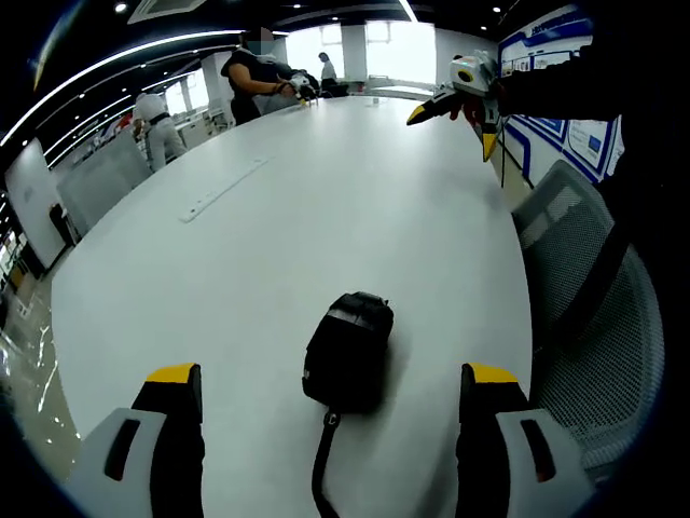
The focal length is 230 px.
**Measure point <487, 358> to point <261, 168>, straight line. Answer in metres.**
0.587

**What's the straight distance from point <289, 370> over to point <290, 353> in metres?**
0.018

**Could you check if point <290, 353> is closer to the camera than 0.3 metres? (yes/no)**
Yes

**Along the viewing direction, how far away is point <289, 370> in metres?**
0.198

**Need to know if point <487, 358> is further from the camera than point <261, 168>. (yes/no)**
No

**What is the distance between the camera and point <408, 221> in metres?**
0.338

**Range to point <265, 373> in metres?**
0.195

